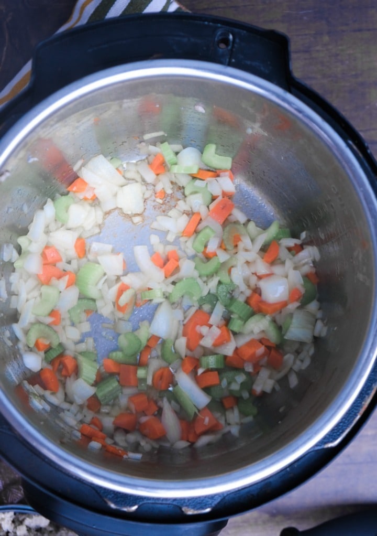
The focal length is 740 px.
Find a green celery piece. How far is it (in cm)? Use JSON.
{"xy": [89, 279], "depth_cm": 47.8}
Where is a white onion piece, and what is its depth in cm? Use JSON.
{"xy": [170, 422], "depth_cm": 46.8}
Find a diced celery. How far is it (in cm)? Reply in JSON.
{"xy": [215, 158], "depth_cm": 49.3}
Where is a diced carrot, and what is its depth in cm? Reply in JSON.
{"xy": [193, 328], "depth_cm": 48.3}
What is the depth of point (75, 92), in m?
0.409
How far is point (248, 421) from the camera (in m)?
0.467
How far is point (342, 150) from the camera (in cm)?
41.5
